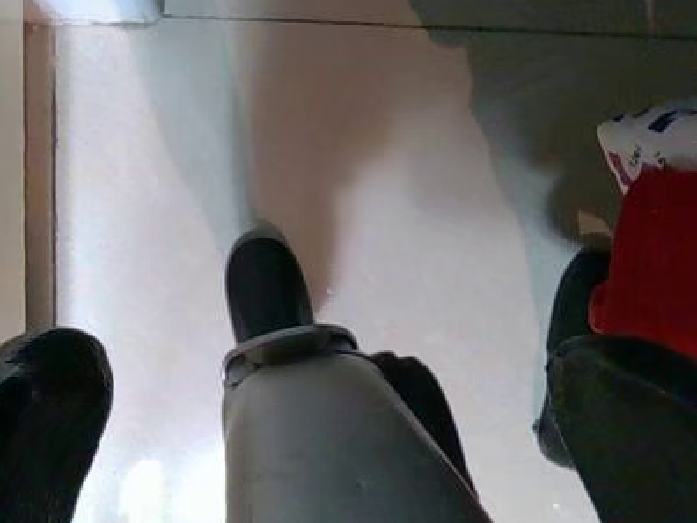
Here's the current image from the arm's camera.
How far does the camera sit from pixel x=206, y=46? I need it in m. Around 0.583 metres.
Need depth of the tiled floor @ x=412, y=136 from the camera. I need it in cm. Around 61.2 centimetres.
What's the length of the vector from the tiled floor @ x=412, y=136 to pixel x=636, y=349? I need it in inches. Around 21.0 inches.
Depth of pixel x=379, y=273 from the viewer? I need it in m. Around 0.621 metres.
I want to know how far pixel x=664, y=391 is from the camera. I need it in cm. Around 8.1 centimetres.
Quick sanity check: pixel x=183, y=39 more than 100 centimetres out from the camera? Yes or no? No.
